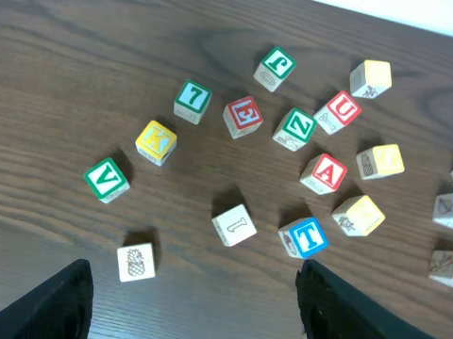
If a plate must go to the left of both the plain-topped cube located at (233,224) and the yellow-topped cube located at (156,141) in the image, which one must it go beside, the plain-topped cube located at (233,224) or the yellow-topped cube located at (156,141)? the yellow-topped cube
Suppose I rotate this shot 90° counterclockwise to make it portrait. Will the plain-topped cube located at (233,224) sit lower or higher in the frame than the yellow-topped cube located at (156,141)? higher
